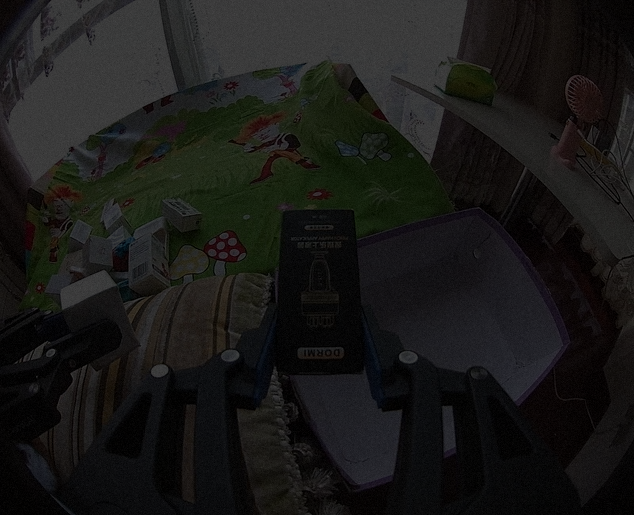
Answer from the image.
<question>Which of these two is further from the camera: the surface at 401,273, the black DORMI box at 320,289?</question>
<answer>surface at 401,273</answer>
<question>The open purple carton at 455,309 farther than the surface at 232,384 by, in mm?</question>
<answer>257</answer>
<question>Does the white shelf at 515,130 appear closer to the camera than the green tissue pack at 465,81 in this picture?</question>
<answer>yes</answer>
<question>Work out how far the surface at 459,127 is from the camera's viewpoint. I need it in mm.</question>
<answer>748</answer>
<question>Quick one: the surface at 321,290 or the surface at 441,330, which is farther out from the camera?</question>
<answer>surface at 441,330</answer>
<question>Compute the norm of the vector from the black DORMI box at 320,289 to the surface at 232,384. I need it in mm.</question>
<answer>56</answer>
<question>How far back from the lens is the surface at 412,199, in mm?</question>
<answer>323</answer>
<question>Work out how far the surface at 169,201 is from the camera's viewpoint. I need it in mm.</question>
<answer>307</answer>
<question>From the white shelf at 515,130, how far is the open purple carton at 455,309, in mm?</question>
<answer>356</answer>
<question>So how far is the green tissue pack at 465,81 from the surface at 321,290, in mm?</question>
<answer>567</answer>
